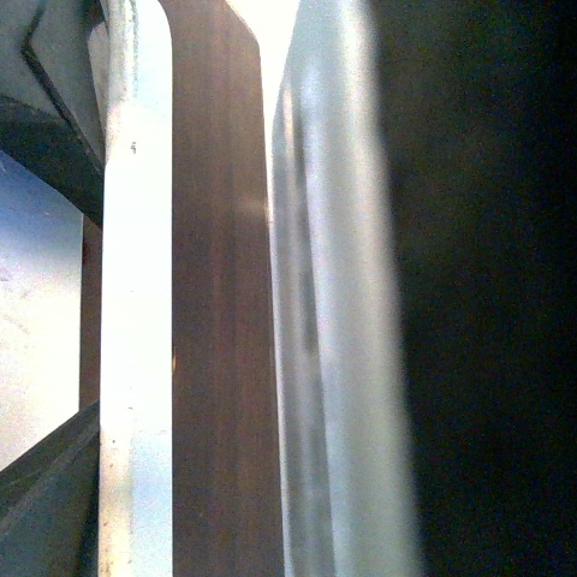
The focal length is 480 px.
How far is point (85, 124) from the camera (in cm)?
8.0
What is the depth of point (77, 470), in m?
0.075
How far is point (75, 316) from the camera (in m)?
0.104
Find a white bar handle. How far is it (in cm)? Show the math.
Pixel: (137, 362)
Opposite edges: (102, 288), (171, 288)
Span in the image = 171 - 102 = 69 px
Physical span ~ 1.2 cm
Distance from the camera = focal length * physical span / span in the image = 480 * 1.2 / 69 = 8.3 cm
